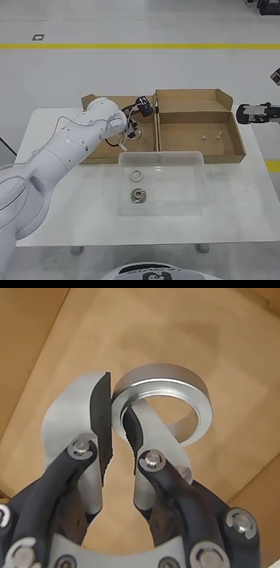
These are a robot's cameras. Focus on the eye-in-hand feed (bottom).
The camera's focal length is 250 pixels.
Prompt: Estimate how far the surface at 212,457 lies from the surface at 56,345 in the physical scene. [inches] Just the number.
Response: 6.2

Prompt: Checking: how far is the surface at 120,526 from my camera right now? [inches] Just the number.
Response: 9.5

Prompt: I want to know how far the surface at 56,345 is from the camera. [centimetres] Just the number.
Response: 19.6

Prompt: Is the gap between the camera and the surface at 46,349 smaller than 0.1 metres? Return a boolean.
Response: false

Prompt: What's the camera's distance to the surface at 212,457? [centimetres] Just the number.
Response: 20.1

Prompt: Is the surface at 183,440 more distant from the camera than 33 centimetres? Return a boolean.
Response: false

